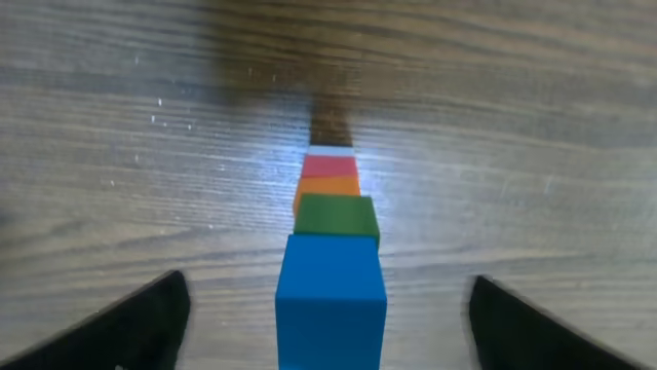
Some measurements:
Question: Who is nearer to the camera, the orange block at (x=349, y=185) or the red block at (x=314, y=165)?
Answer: orange block

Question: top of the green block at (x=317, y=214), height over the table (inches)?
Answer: 3.8

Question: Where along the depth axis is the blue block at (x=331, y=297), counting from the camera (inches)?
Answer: 3.2

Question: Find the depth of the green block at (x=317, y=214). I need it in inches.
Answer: 4.5

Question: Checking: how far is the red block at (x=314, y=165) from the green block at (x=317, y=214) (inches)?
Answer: 2.0

